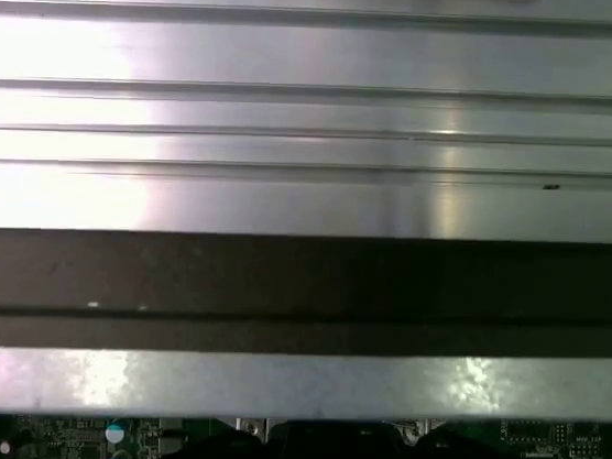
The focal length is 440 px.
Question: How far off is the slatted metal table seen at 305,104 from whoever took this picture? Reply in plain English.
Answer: From the viewpoint of this photo, the slatted metal table seen at 305,104 is 8.8 inches away.

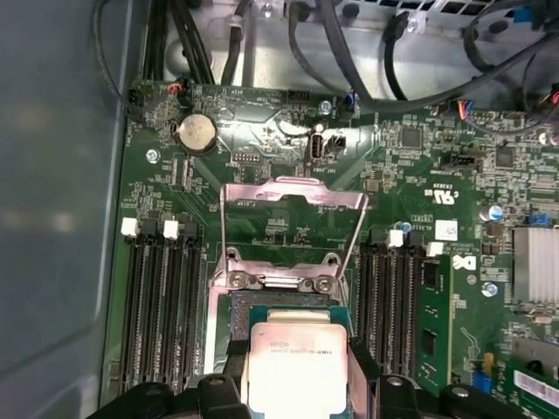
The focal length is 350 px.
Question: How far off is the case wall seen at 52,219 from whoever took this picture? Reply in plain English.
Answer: From the viewpoint of this photo, the case wall seen at 52,219 is 5.2 inches away.

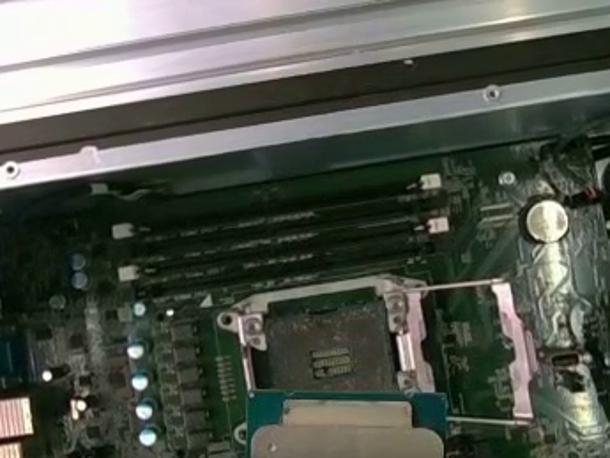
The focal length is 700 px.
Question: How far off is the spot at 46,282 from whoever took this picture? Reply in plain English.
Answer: From the viewpoint of this photo, the spot at 46,282 is 13.6 inches away.

